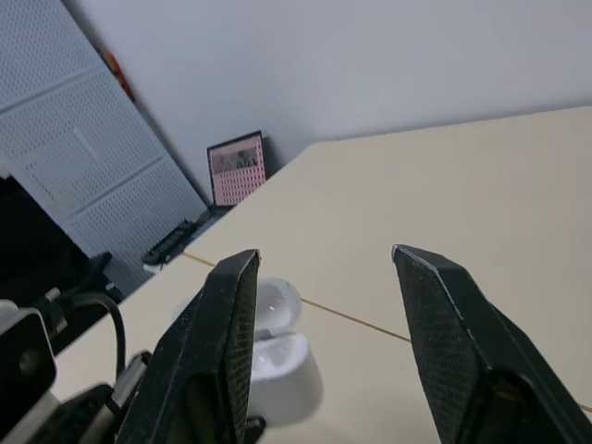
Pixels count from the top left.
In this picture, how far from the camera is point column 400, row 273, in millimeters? 102 millimeters
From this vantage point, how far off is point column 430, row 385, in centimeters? 7.6 centimeters
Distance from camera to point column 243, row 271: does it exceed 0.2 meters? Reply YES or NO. NO
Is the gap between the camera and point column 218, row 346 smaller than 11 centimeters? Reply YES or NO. YES
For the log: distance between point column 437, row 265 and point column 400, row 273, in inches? 1.0 inches
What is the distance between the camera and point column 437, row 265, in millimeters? 79 millimeters
